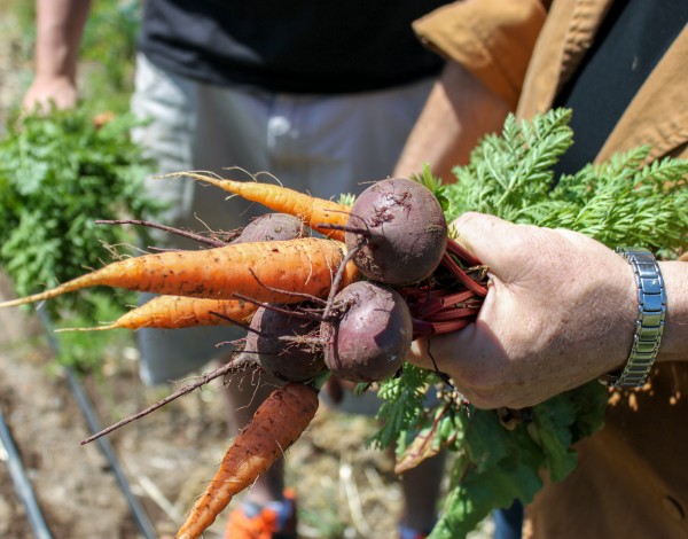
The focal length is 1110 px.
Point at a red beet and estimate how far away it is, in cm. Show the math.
Position in the image: (397, 232)
Opposite edges: (392, 178), (403, 284)
Span in the image = sqrt((403 - 392)^2 + (284 - 178)^2) = 107 px
True span ≈ 5.7 cm
Distance from the camera = focal length * true span / span in the image = 1110 * 5.7 / 107 = 59.1 cm
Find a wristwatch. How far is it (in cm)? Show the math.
Position in the image: (643, 321)
Opposite edges: (634, 387), (649, 251)
Span in the image = sqrt((649 - 634)^2 + (387 - 251)^2) = 137 px
True span ≈ 7.2 cm
Distance from the camera = focal length * true span / span in the image = 1110 * 7.2 / 137 = 58.3 cm
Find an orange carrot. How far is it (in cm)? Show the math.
Position in the image: (179, 314)
Opposite edges: (55, 330), (257, 307)
Span in the image = sqrt((257 - 55)^2 + (330 - 307)^2) = 203 px
True span ≈ 12.2 cm
Distance from the camera = focal length * true span / span in the image = 1110 * 12.2 / 203 = 66.7 cm
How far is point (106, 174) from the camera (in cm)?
98.8
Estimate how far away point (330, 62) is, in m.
0.986
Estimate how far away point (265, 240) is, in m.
0.641
